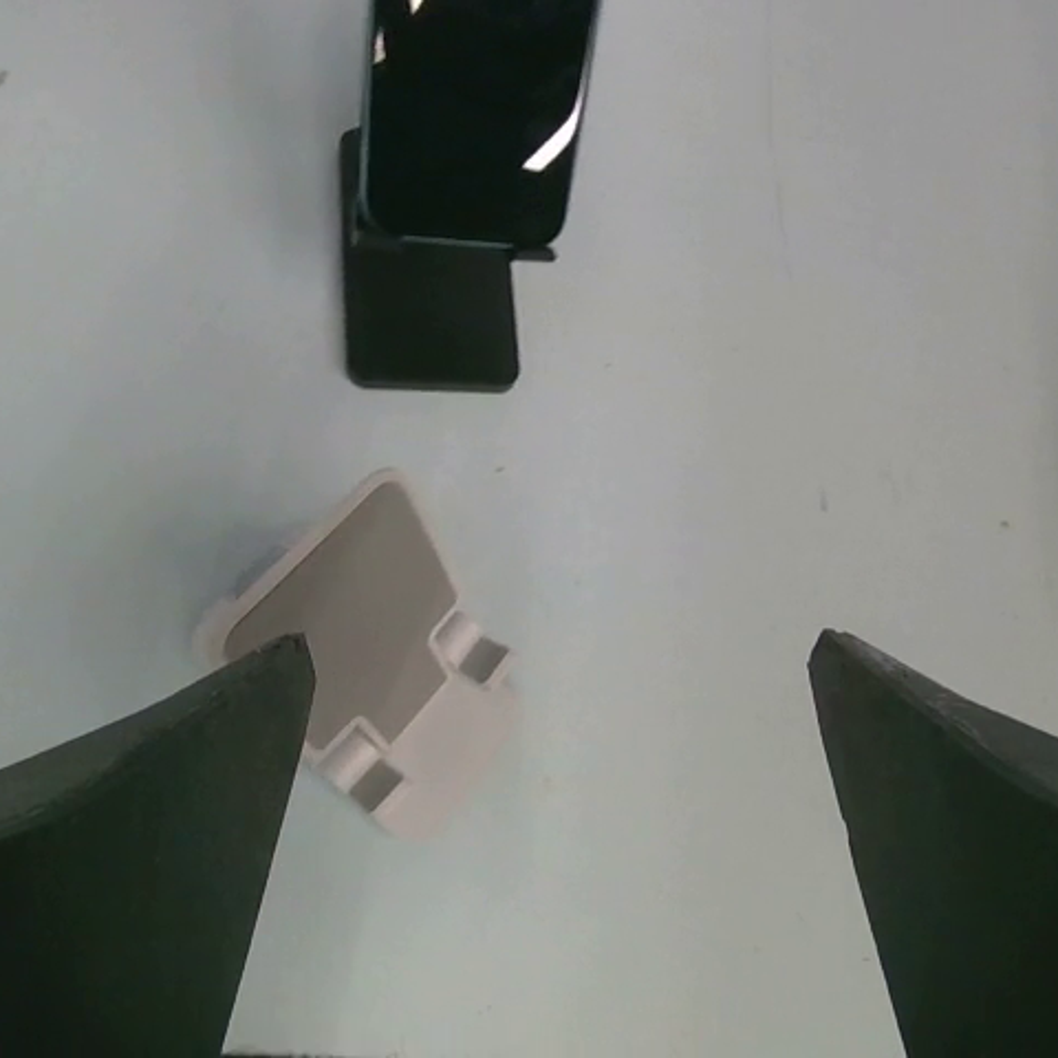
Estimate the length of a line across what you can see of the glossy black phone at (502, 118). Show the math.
Physical span: about 6.9 cm
Edges: (365, 108), (578, 125)
Span in the image = sqrt((578 - 365)^2 + (125 - 108)^2) = 214 px
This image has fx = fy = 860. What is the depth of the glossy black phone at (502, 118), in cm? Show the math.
Distance = focal length * physical span / span in the image = 860 * 6.9 / 214 = 27.7 cm
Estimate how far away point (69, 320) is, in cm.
31.3
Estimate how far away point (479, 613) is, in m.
0.33
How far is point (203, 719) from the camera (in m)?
0.11
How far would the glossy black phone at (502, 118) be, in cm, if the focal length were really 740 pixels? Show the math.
Distance = focal length * physical span / span in the image = 740 * 6.9 / 214 = 23.9 cm
